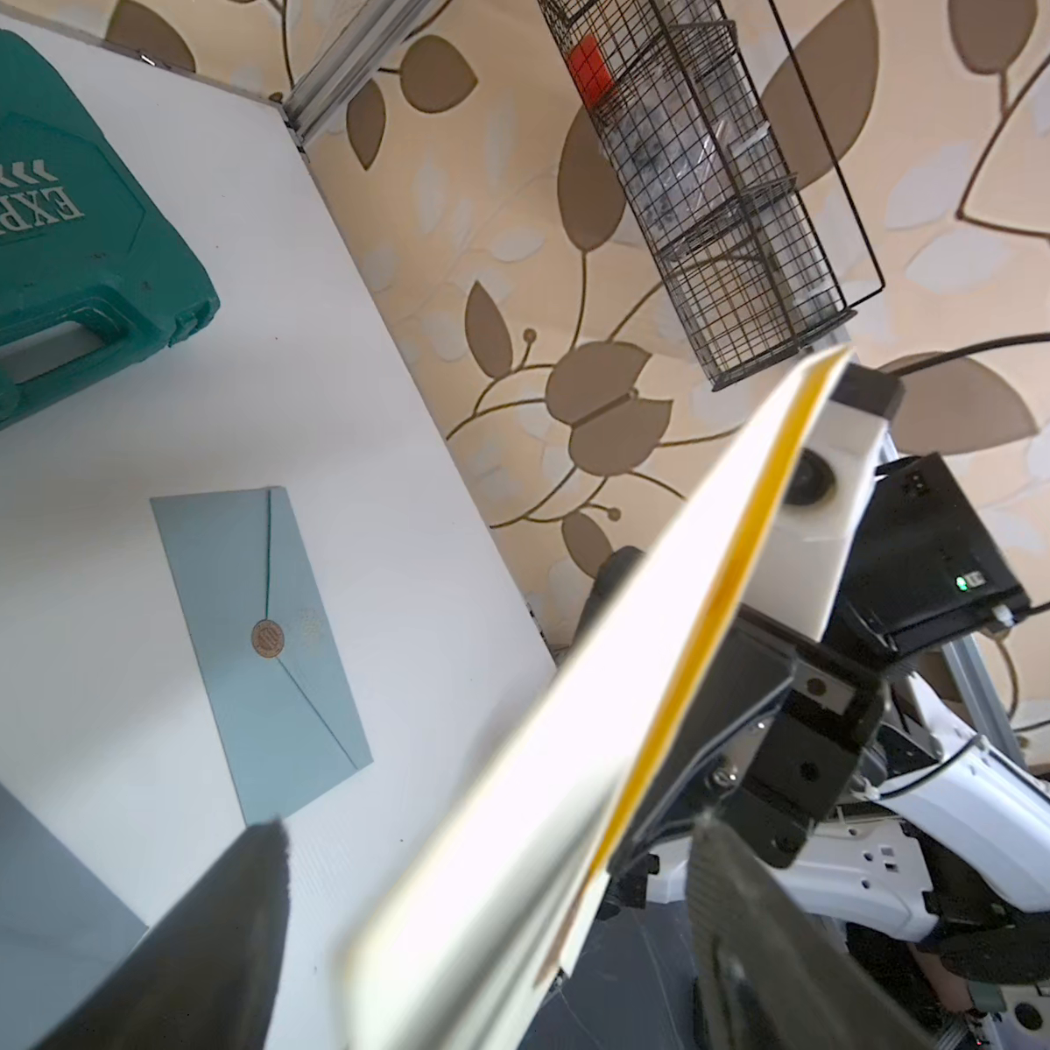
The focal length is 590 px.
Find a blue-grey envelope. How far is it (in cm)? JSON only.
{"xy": [285, 712], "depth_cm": 41.8}
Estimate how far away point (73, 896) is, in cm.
29.3
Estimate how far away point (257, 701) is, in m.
0.41
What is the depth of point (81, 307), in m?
0.36
